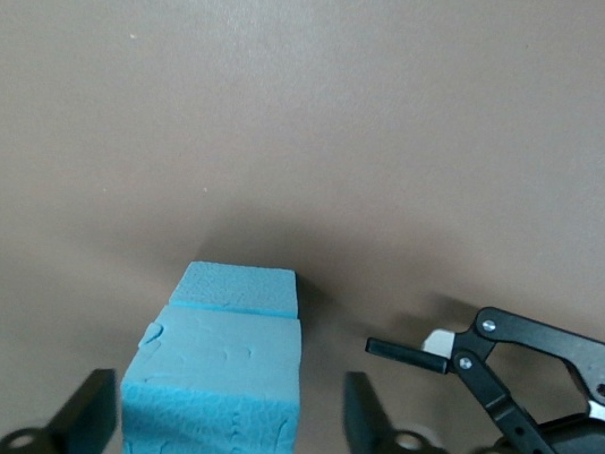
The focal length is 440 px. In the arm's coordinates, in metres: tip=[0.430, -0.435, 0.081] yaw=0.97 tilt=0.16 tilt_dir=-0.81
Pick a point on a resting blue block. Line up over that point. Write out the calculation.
Resting blue block: pixel (211, 285)
Where the gripper would land: (230, 385)
Error right in the picture ~ -0.015 m
Error up in the picture ~ 0.016 m
Picture right, in the arm's axes = (cos(yaw), sin(yaw)) = (cos(0.97), sin(0.97)) = (0.565, 0.825)
Picture up, in the arm's axes = (-sin(yaw), cos(yaw)) = (-0.825, 0.565)
Move = error right * picture right + error up * picture up = -0.015 * (0.565, 0.825) + 0.016 * (-0.825, 0.565) = (-0.022, -0.003) m
New position = tip + move = (0.430, -0.435) + (-0.022, -0.003) = (0.408, -0.438) m
Length of the move = sqrt((-0.022)**2 + (-0.003)**2) = 0.022 m
Lined up before the move (within 0.02 m)? 0.022 >= 0.02, so no
